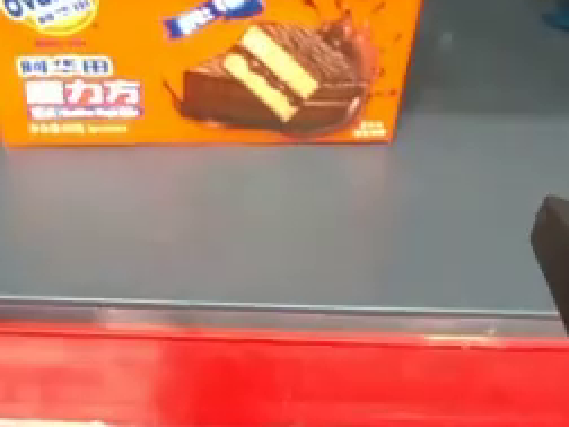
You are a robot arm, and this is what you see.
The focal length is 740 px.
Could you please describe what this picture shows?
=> An orange Ovaltine snack box with a picture of a chocolate-coated layered treat sits on a grey surface, with a bright red strip along the front edge and part of a dark object at the right.
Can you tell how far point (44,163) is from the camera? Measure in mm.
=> 315
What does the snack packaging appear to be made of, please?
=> Thin printed cardboard.
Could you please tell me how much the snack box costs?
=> I can't tell its price from this photo.
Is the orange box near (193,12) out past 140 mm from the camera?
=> Yes.
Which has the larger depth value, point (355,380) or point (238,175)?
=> point (238,175)
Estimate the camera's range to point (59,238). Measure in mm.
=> 280
